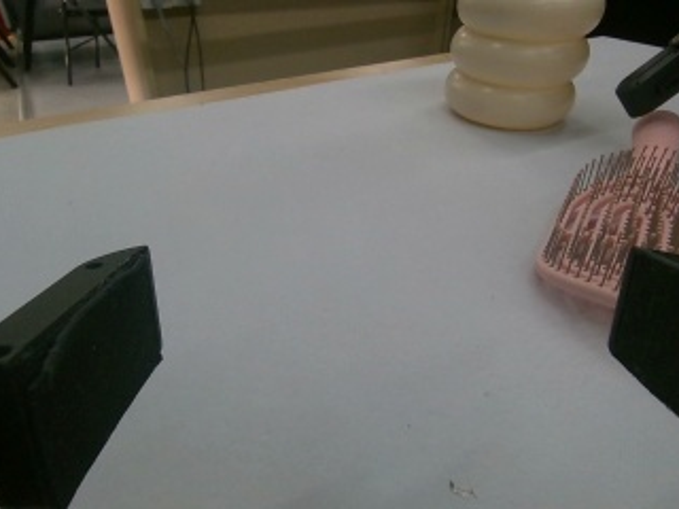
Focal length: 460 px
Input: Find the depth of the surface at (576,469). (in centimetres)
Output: About 14.2cm.
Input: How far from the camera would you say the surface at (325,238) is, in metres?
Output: Somewhere near 0.242m.
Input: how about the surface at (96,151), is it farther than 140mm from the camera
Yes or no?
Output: yes
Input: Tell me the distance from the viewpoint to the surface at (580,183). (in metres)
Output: 0.292m or so.
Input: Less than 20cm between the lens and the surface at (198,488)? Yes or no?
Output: yes
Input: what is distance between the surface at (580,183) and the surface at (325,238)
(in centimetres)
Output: approx 17.1cm
